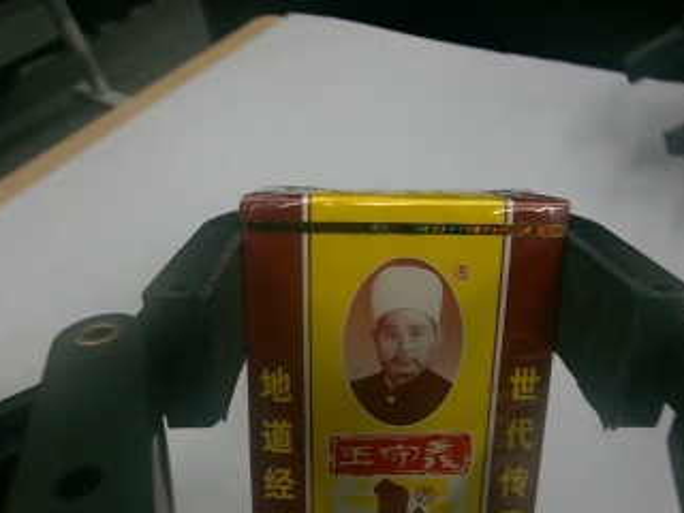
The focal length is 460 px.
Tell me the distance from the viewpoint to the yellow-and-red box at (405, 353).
92 millimeters.
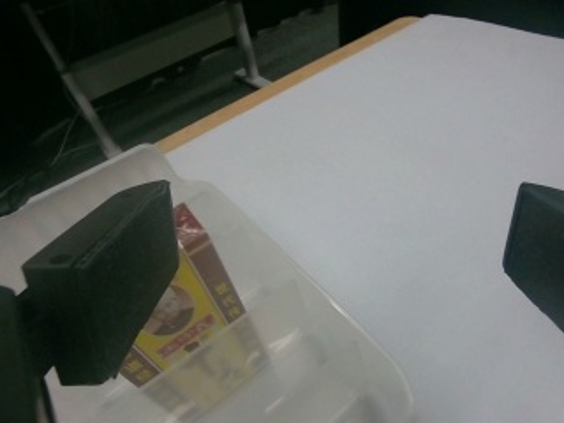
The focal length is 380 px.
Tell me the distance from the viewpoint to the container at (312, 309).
219 millimeters.
